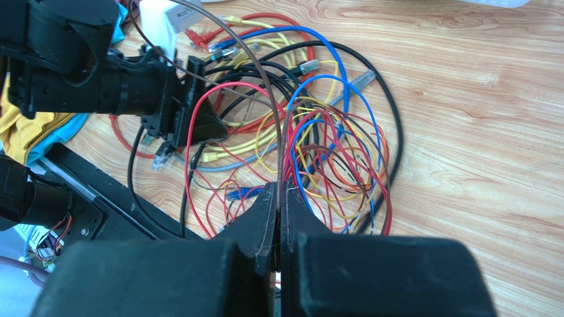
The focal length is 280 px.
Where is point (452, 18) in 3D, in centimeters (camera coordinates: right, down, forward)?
(20.5, -16.4, 33.1)

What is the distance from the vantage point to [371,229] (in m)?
0.289

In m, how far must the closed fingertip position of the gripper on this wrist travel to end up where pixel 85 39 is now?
0.185

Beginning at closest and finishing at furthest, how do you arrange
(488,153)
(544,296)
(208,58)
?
(544,296) → (488,153) → (208,58)

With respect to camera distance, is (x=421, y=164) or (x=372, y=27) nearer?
(x=421, y=164)

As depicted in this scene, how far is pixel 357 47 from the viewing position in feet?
1.203

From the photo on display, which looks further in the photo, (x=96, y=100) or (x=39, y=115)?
(x=39, y=115)

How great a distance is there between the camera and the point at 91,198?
0.461 m

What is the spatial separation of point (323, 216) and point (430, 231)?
0.105 m

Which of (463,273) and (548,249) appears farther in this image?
(548,249)

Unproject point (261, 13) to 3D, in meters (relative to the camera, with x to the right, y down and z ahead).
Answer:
(-0.026, -0.229, 0.449)

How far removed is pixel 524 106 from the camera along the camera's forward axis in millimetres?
273

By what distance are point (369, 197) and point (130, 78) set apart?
0.270 metres

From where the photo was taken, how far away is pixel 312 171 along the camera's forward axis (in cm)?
33.2

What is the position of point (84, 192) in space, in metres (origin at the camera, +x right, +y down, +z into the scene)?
(-0.325, 0.059, 0.472)

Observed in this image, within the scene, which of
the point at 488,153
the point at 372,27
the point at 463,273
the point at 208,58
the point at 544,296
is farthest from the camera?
the point at 208,58

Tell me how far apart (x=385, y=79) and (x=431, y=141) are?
9.3 centimetres

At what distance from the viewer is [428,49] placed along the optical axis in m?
0.329

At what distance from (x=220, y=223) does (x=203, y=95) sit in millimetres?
158

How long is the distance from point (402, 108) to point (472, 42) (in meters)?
0.105

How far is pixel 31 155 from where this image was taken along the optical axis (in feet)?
1.758

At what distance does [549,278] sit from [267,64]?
0.363 meters

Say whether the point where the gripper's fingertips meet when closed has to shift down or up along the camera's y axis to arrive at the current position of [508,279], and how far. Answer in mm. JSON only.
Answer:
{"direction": "down", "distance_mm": 86}

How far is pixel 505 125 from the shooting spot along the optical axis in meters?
0.274

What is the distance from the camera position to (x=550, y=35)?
0.286 metres

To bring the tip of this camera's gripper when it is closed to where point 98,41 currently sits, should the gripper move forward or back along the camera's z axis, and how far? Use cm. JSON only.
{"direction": "forward", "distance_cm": 6.5}

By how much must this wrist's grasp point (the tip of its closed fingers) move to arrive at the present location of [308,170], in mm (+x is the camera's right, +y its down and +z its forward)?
(36, -2, 186)
